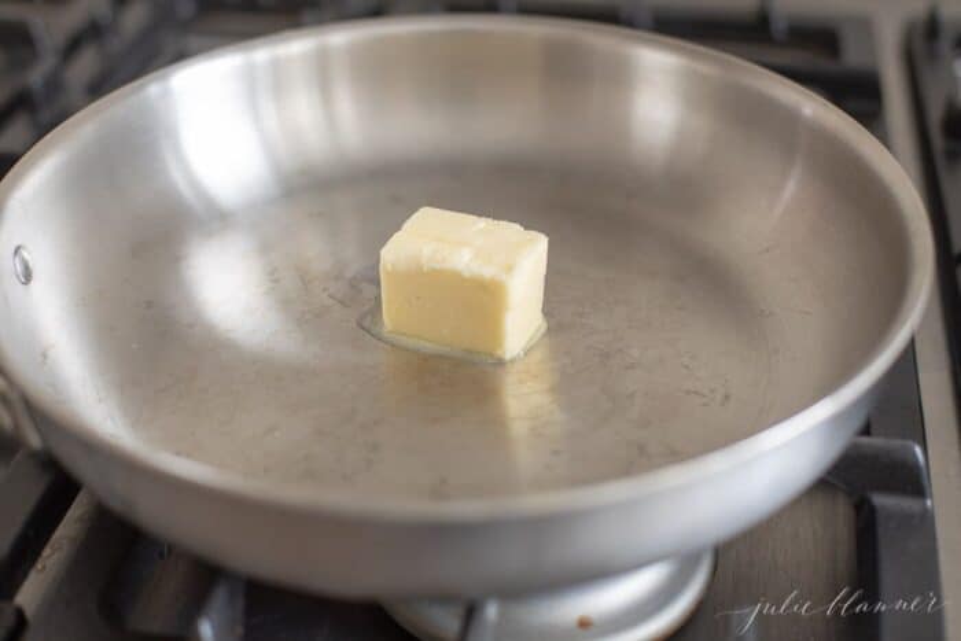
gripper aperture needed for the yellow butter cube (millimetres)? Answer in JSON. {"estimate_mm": 42}
